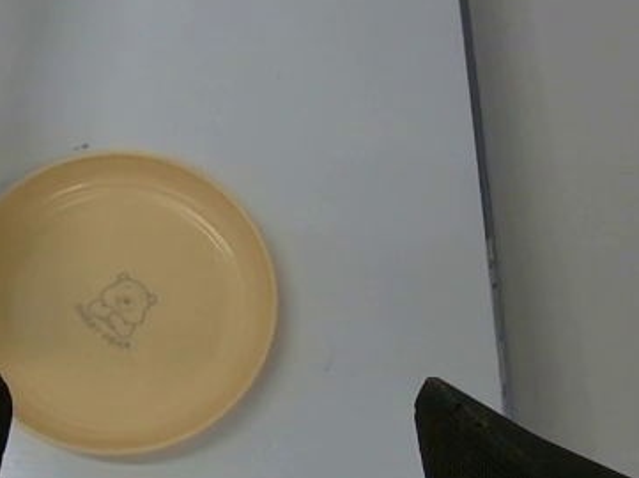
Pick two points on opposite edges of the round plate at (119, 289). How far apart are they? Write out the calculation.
True size ≈ 19.7 cm
Edge pixels: (8, 192), (225, 409)
Size in the image = √((225 − 8)² + (409 − 192)²) = 307 px
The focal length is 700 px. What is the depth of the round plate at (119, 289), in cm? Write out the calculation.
Distance from the camera = focal length × true size / size in the image = 700 × 19.7 / 307 = 44.9 cm
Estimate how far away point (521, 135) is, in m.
0.503
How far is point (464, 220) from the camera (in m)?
0.506
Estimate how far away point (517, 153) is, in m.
0.503
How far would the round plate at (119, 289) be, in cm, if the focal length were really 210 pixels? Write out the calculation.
Distance from the camera = focal length × true size / size in the image = 210 × 19.7 / 307 = 13.5 cm
